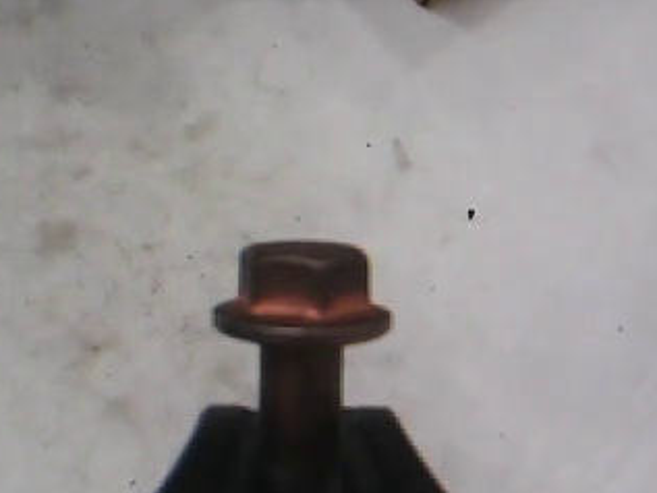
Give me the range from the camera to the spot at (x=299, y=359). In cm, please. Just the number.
10.7
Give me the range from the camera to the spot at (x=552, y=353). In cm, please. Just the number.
38.2
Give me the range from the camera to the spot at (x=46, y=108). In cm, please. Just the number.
36.8
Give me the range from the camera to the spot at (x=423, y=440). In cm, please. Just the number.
36.6
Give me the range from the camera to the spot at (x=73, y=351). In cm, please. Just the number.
35.0
